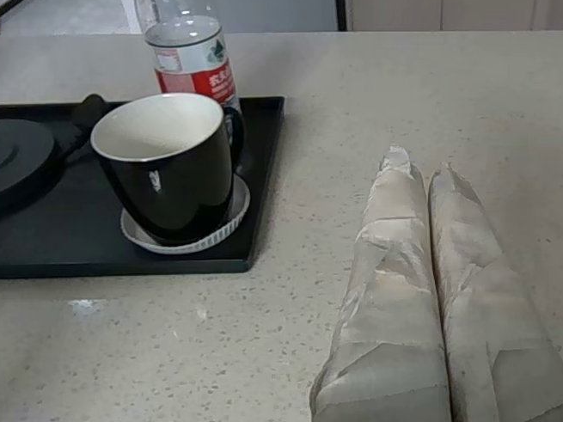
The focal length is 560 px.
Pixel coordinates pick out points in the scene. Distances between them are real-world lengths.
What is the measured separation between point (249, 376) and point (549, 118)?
0.387 meters

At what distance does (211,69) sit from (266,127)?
8.5 cm

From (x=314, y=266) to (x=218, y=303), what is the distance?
0.073 meters

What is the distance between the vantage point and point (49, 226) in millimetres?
486

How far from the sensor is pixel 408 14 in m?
1.907

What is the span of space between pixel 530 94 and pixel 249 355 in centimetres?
40.6

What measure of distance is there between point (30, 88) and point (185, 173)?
35.9 cm

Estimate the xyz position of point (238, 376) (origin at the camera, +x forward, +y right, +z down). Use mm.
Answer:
(358, -26, 106)

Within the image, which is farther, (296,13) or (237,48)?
(296,13)

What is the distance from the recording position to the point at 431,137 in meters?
0.518

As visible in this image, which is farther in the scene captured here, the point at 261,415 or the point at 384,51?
the point at 384,51

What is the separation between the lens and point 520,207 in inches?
17.05

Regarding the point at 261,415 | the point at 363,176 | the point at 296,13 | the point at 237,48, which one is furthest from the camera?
the point at 296,13

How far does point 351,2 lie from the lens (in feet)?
6.258

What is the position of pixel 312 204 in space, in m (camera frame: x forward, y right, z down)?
(0.464, 0.027, -0.006)

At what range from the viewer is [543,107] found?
53.5 centimetres

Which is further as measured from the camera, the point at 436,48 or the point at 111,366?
the point at 436,48

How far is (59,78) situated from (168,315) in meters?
0.398

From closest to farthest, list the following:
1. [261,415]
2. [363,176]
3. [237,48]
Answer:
[261,415] → [363,176] → [237,48]

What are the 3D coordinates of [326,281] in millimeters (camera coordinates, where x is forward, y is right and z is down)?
(399, 33, 51)

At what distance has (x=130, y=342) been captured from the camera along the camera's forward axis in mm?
389

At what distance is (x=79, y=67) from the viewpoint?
0.695 metres

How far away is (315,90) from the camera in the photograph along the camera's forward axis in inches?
23.70
